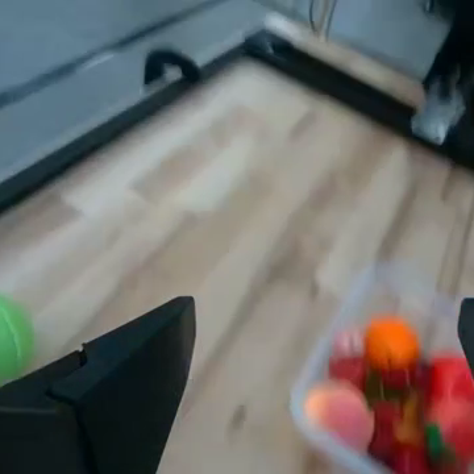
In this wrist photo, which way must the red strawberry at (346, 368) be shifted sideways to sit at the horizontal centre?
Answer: left
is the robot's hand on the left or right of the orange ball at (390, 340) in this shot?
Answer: left
